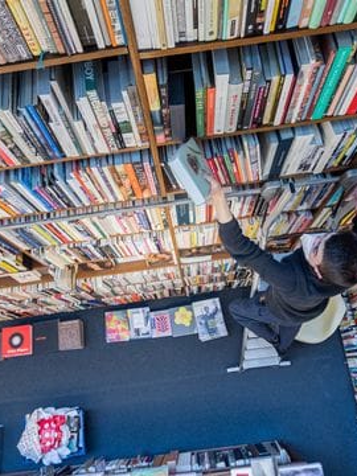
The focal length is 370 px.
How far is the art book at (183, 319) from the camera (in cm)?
383.7
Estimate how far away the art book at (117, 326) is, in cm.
384.9
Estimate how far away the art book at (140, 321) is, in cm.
384.0
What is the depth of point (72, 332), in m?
3.832
